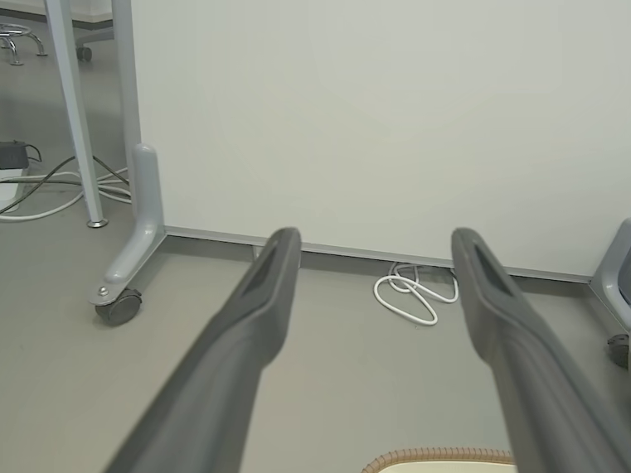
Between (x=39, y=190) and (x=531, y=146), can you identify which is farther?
(x=39, y=190)

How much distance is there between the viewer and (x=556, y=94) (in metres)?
0.605

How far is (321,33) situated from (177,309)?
522 mm

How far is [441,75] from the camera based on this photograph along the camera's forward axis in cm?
61.5

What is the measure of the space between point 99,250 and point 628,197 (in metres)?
1.051

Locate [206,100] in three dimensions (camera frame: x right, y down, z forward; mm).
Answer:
(-174, -223, 689)

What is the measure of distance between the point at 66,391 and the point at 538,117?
2.722 feet

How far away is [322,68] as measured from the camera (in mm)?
635

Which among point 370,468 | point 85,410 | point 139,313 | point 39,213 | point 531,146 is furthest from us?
point 39,213

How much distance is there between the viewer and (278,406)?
61.5cm

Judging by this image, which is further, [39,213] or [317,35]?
[39,213]

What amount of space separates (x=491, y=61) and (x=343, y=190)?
0.338 metres

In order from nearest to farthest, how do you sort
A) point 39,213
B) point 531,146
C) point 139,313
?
point 531,146 → point 139,313 → point 39,213

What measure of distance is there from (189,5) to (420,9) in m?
0.342

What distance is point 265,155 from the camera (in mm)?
730

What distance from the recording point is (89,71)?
6.476 feet

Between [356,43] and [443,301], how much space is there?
527 millimetres

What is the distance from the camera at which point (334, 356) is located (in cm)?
69.5

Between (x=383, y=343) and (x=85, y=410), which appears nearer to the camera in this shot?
(x=85, y=410)

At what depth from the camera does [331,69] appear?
635 mm

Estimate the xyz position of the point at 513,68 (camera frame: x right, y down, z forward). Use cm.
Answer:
(31.8, -27.3, 59.4)

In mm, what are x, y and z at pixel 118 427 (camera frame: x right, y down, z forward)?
(-251, 247, 580)

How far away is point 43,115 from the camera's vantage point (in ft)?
4.806
